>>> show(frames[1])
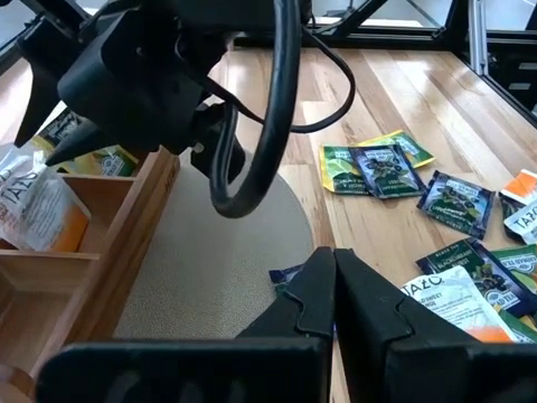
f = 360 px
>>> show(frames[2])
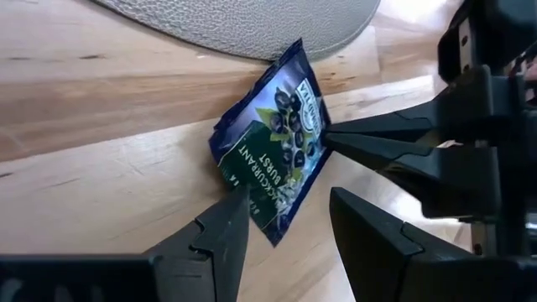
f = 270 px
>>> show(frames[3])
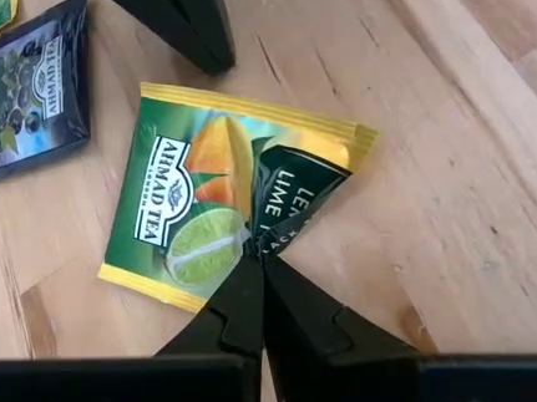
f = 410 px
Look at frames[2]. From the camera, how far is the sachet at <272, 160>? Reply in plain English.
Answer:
Maybe 123 mm.
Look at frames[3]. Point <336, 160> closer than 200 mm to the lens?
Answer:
yes
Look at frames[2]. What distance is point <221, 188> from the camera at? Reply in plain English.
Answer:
121 mm, roughly.
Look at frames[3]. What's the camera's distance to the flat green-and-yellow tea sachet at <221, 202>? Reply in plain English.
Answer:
Depth: 125 mm.
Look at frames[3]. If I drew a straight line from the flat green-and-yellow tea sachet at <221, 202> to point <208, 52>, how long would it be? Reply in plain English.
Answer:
Roughly 46 mm in a straight line.
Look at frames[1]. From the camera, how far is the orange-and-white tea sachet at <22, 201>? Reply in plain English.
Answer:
Its depth is about 248 mm.
